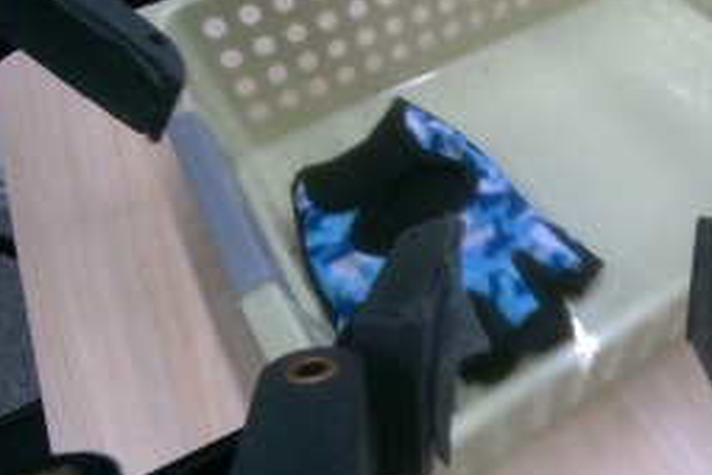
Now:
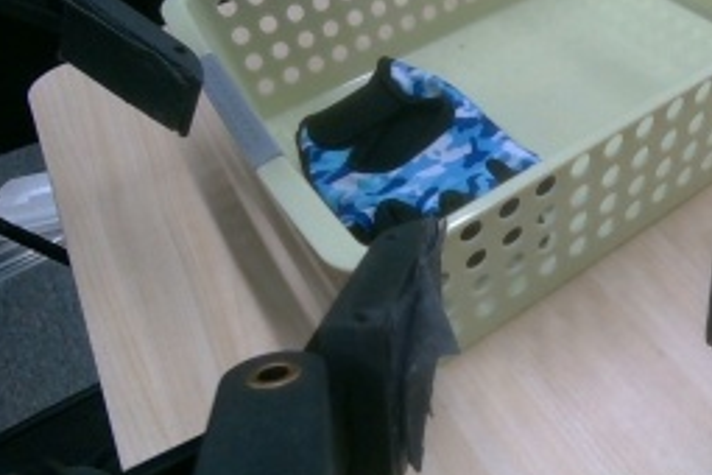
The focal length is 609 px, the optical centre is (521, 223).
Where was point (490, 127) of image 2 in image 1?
[517, 202]
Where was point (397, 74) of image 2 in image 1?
[413, 122]
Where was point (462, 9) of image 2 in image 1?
[488, 26]
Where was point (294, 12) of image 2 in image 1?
[295, 32]
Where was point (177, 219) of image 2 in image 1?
[152, 268]
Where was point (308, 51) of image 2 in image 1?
[309, 74]
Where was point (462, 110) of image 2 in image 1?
[486, 182]
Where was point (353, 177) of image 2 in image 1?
[355, 259]
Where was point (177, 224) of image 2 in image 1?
[152, 275]
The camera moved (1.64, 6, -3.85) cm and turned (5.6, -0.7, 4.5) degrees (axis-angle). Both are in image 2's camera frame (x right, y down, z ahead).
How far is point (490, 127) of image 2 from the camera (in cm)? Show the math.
Same point in image 1: (517, 202)
Lens distortion: small
Corrected for the turn = (517, 202) rotated by (-5.6, 0.7, -4.5) degrees = (525, 262)
Disparity in y = 262 - 127 = 135 px
Pixels from centre = 262 - 223 = 39 px
Depth = (focal length · move down - pixels from centre · move ahead) / disparity = (609 · 6 - 39 · (-3.85)) / 135 = (3654 - (-150.15)) / 135 = 3804.15 / 135 = 28.2 cm
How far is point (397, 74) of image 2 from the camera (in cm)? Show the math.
Same point in image 1: (413, 122)
Lens distortion: small
Corrected for the turn = (413, 122) rotated by (-5.6, 0.7, -4.5) degrees = (417, 191)
Disparity in y = 191 - 74 = 117 px
Pixels from centre = 191 - 223 = -32 px
Depth = (focal length · move down - pixels from centre · move ahead) / disparity = (609 · 6 - (-32) · (-3.85)) / 117 = (3654 - 123.2) / 117 = 3530.8 / 117 = 30.2 cm
